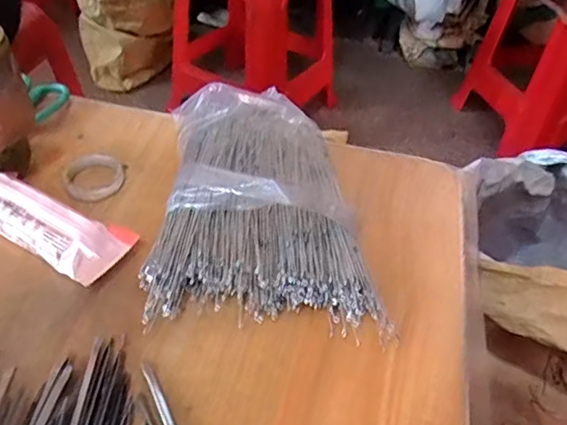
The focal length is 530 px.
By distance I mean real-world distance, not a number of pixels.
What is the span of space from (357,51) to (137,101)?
753 millimetres

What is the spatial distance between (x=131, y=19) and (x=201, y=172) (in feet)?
4.46

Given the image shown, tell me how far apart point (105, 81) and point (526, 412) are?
60.00 inches

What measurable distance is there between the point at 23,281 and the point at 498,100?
1.47 m

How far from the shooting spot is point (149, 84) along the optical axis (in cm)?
171.2

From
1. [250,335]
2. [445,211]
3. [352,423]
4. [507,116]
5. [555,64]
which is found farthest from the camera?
[507,116]

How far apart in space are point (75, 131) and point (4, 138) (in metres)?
0.09

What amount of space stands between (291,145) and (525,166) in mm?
386

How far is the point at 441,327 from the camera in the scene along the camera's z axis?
0.35m

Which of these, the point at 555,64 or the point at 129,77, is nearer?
the point at 555,64

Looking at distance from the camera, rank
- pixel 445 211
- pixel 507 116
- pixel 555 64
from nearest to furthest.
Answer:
1. pixel 445 211
2. pixel 555 64
3. pixel 507 116

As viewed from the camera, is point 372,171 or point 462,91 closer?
point 372,171

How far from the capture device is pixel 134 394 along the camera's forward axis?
29.8 cm

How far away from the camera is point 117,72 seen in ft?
5.50

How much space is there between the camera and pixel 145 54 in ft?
5.44

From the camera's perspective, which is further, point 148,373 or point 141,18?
point 141,18

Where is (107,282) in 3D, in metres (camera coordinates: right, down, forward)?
(-0.119, 0.047, 0.360)

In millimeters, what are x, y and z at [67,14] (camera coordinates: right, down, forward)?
(-853, -781, 2100)

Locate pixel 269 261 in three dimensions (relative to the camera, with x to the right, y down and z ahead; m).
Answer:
(-0.010, 0.033, 0.363)

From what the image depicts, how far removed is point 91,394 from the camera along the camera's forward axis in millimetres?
295

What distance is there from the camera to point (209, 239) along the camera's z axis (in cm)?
36.0

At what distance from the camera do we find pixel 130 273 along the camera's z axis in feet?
1.21

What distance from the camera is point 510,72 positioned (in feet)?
6.45
